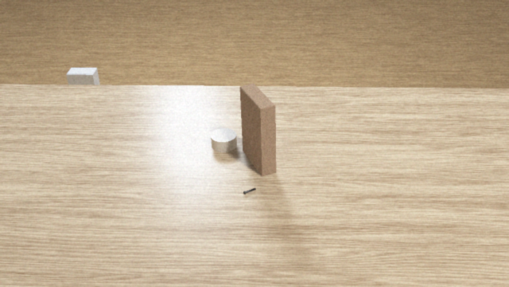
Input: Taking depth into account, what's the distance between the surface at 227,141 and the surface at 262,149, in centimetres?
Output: ~8 centimeters
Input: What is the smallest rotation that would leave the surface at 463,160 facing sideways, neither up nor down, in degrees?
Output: ~90°
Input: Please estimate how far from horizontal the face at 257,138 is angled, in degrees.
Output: ~90°
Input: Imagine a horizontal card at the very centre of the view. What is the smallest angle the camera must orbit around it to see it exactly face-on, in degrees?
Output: ~57°
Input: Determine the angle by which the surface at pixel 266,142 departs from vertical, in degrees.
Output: ~0°
